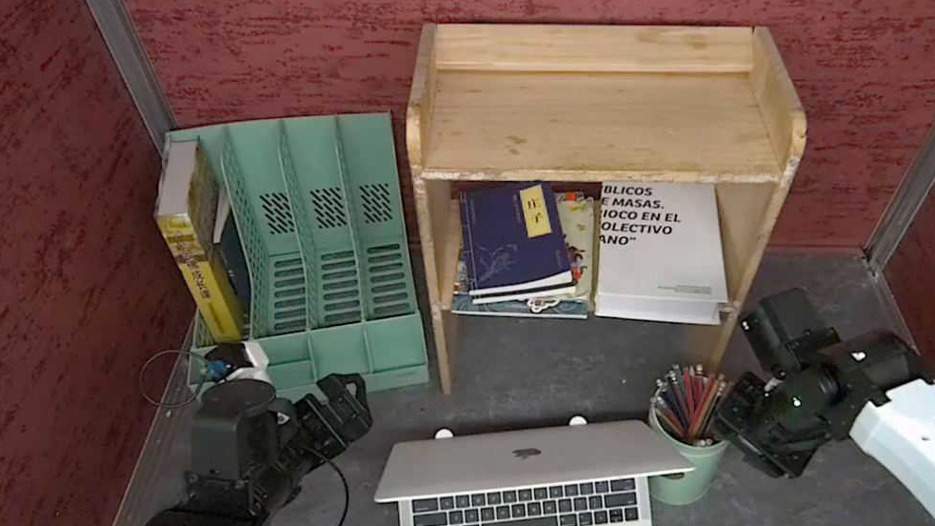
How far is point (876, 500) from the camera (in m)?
0.940
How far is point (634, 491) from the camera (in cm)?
85.3
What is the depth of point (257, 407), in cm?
53.8
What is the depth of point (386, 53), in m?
0.975
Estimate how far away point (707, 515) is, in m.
0.927
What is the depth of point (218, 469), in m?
0.527
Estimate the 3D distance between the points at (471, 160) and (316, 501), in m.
0.515
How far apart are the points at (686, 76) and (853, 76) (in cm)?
34.8
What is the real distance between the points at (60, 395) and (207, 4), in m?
0.542
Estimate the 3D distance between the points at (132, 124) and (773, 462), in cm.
97.4
